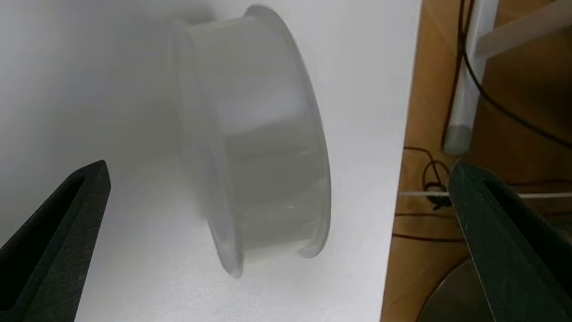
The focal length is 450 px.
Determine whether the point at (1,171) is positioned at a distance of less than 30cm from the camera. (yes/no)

yes

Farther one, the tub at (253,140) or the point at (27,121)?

the point at (27,121)

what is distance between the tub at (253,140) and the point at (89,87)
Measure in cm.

13.3cm

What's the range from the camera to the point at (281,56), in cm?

14.7cm

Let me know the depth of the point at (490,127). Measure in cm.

114.6cm

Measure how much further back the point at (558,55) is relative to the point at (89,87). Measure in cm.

100.3cm

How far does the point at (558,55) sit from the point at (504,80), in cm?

18.4cm

